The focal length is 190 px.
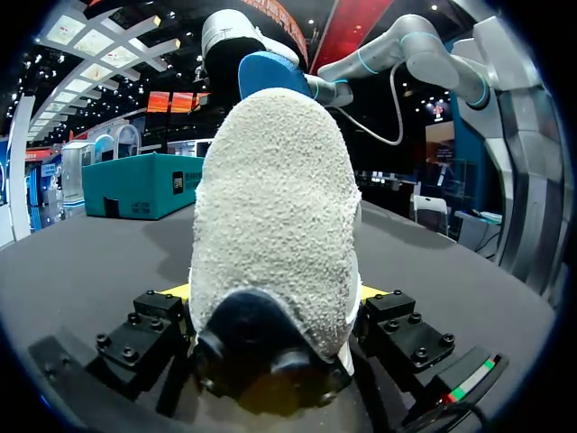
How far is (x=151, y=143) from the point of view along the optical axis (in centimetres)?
427.3

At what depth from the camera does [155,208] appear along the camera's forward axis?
336 mm

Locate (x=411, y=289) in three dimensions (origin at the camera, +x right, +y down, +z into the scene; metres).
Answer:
(0.129, 0.073, 0.148)

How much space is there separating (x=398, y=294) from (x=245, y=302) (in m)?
0.072

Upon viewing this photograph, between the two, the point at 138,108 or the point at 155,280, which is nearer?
the point at 155,280

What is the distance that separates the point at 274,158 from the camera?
2.41 inches

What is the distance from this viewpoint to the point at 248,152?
6.1 centimetres

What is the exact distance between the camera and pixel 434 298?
0.414 ft

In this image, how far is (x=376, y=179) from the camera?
2.612 m

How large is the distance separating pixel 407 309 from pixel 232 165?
93 millimetres

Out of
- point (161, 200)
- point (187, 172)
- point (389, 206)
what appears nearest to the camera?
point (161, 200)

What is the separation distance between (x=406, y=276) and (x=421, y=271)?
0.103 feet

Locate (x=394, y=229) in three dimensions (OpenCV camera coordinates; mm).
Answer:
(232, 28, 346)

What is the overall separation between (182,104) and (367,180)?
195.85 inches

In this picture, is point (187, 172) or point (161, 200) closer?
point (161, 200)

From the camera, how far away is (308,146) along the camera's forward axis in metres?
0.062

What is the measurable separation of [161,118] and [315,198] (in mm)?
5987

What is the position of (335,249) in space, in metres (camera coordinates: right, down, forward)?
(0.017, 0.010, 0.058)

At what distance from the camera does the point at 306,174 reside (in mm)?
61

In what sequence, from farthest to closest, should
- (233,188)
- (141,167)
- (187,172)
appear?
(187,172) → (141,167) → (233,188)

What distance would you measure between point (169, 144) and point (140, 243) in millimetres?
5495

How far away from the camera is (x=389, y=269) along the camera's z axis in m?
0.192
